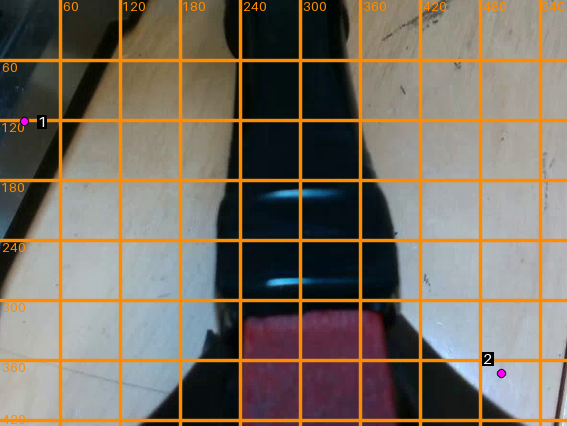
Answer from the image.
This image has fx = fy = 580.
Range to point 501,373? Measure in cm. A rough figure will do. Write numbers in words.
Twenty-four centimetres.
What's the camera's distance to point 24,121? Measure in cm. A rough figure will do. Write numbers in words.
Twenty-seven centimetres.
